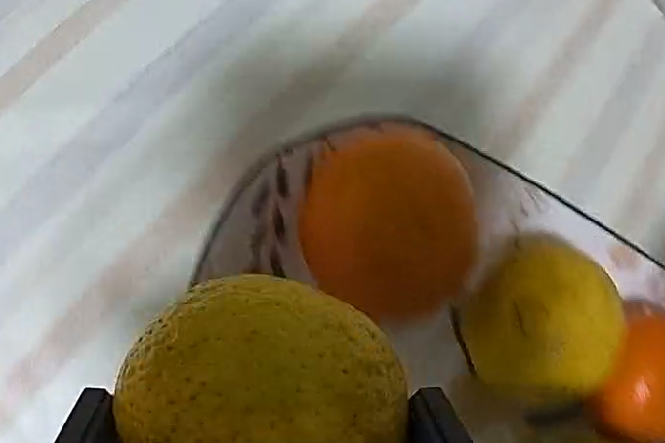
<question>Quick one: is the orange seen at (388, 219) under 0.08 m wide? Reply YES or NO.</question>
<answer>YES</answer>
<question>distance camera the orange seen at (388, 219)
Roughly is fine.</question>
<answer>18 cm</answer>
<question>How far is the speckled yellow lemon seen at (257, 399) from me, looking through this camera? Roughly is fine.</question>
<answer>9 cm</answer>
